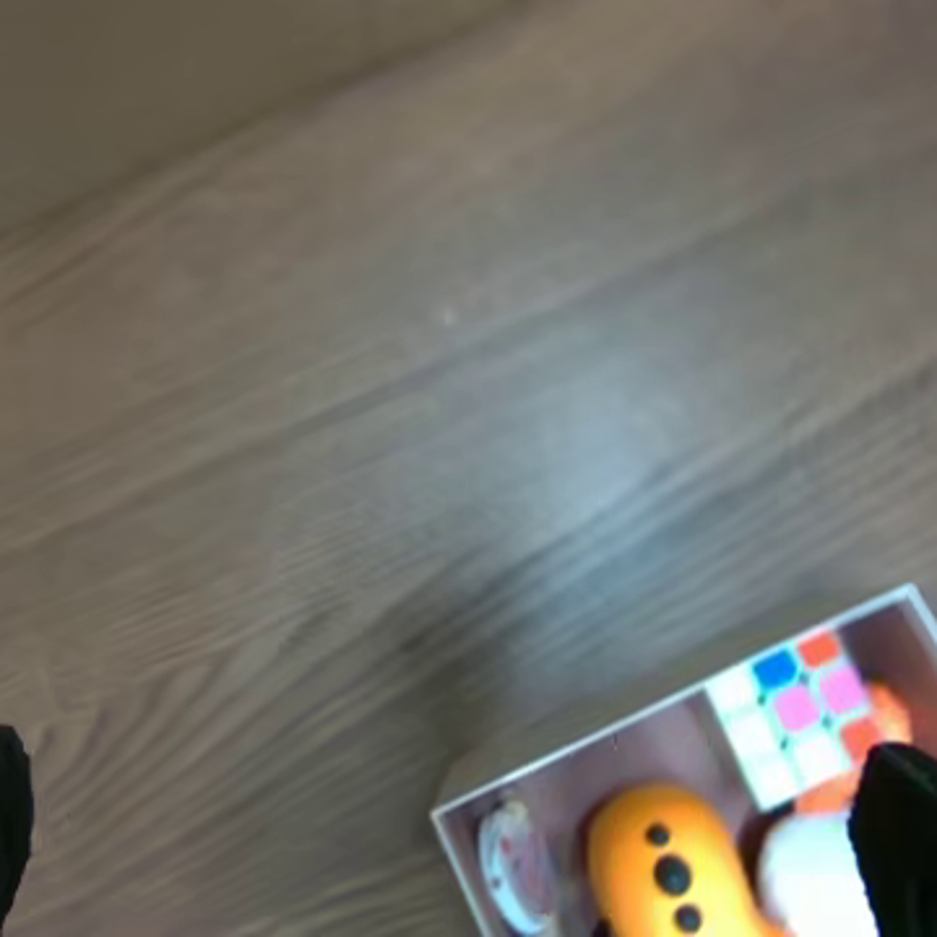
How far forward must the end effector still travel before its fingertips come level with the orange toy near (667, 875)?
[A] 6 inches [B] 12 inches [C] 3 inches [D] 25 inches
[A] 6 inches
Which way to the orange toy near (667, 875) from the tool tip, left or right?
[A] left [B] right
[B] right
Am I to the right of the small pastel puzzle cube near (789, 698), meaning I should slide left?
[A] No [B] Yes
[A] No
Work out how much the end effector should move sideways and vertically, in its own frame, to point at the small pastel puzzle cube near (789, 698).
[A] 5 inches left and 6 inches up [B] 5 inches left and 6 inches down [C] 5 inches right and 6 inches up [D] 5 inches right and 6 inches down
[D] 5 inches right and 6 inches down
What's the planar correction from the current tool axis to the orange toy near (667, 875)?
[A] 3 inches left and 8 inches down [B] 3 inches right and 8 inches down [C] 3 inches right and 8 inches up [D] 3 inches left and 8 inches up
[B] 3 inches right and 8 inches down
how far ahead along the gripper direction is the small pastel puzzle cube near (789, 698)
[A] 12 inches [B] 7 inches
[B] 7 inches
